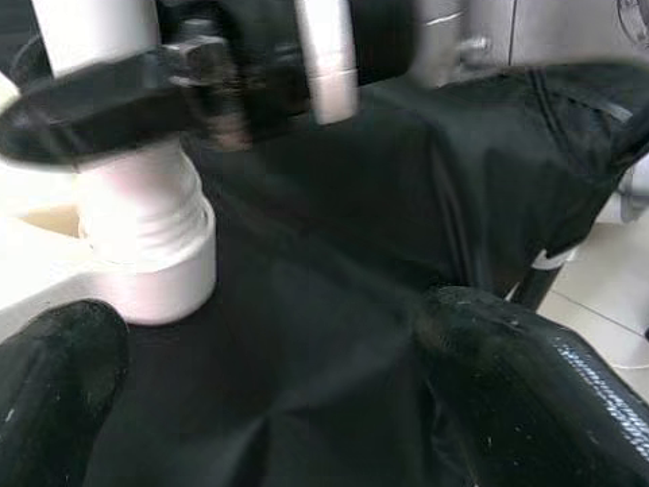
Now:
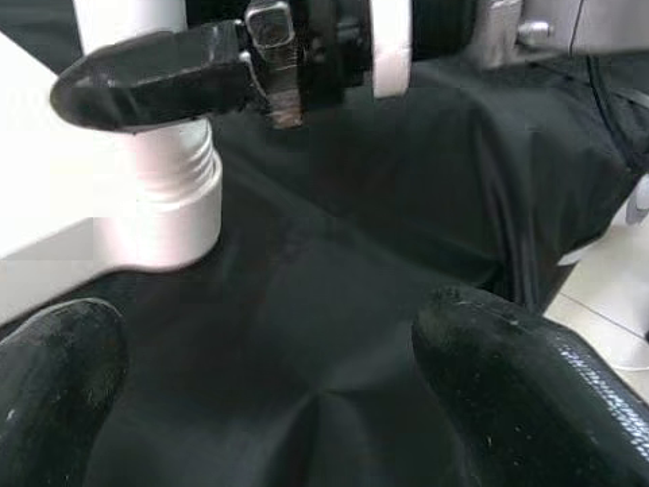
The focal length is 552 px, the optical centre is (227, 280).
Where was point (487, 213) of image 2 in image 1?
[444, 231]
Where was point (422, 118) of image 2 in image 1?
[381, 140]
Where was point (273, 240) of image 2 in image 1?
[234, 268]
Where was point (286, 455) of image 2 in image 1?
[240, 477]
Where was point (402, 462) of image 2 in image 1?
[352, 478]
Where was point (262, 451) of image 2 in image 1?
[217, 474]
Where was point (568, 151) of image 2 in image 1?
[525, 165]
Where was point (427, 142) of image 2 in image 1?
[384, 164]
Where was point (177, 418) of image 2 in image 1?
[137, 446]
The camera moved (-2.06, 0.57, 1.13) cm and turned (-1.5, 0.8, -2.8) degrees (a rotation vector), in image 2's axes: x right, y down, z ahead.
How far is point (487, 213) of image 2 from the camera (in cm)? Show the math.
In image 1: (444, 231)
Lens distortion: small
Corrected for the turn = (444, 231) rotated by (1.5, -0.8, 2.8) degrees = (438, 227)
Shift in x = 438 − 487 = -49 px
Pixels from centre = 438 − 227 = 211 px
Depth = (focal length × move right − pixels from centre × move ahead) ÷ shift = (552 × (-2.06) − 211 × 1.13) ÷ (-49) = (-1137.12 − 238.43) ÷ (-49) = -1375.55 ÷ (-49) = 28.1 cm
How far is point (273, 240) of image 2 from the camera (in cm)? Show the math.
In image 1: (234, 268)
Lens distortion: small
Corrected for the turn = (234, 268) rotated by (1.5, -0.8, 2.8) degrees = (227, 254)
Shift in x = 227 − 273 = -46 px
Pixels from centre = 227 − 227 = 0 px
Depth = (focal length × move right − pixels from centre × move ahead) ÷ shift = (552 × (-2.06) − 0 × 1.13) ÷ (-46) = (-1137.12 − 0) ÷ (-46) = -1137.12 ÷ (-46) = 24.7 cm
